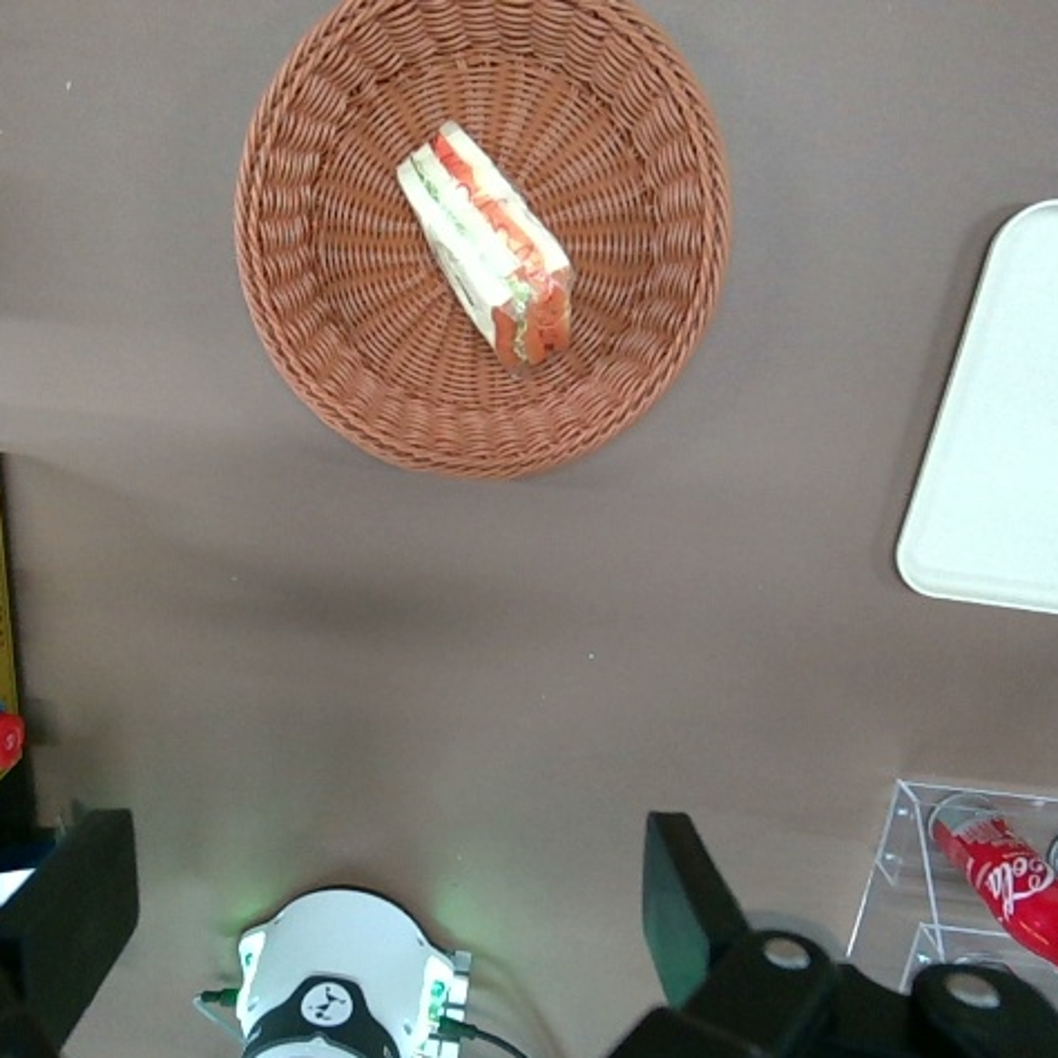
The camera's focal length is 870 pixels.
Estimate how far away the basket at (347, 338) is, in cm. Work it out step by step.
Actual size ≈ 29.3 cm
Edge pixels: (235, 239), (728, 239)
Size in pixels = 728 − 235 = 493 px
Distance from the camera = focal length × actual size / size in pixels = 870 × 29.3 / 493 = 51.7 cm
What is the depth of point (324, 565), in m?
0.65
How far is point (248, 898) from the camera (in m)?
0.75
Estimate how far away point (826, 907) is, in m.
0.71
